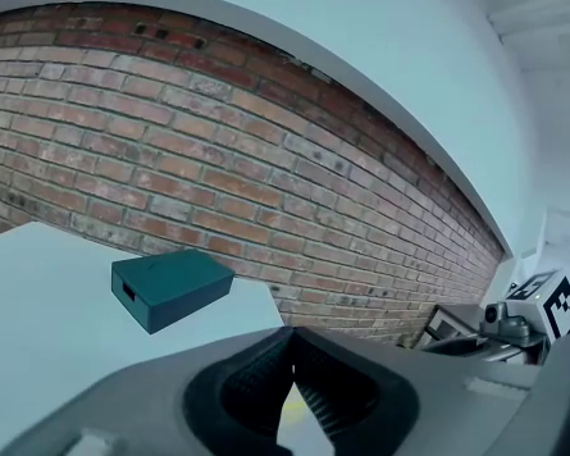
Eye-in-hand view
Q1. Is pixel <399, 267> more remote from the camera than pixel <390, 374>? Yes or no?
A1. Yes

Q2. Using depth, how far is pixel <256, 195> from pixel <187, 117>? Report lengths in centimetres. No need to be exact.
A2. 29 centimeters

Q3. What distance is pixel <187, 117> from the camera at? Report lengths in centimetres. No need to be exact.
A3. 44 centimeters

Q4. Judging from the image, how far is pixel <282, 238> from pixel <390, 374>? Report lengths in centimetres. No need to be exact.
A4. 56 centimeters

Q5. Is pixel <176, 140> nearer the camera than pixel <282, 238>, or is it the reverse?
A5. Pixel <176, 140>

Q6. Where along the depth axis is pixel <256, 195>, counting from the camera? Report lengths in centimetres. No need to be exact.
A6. 55 centimeters

